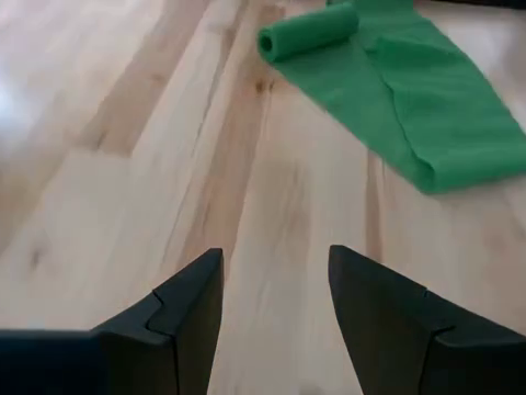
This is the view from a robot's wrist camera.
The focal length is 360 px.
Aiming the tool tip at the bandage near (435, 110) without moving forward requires 15 centimeters to the right and 3 centimeters up.
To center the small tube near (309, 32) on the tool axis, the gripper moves 5 centimeters to the right and 9 centimeters up.
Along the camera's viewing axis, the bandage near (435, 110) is 29 centimeters out.
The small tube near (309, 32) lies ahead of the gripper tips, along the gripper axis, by 26 centimeters.
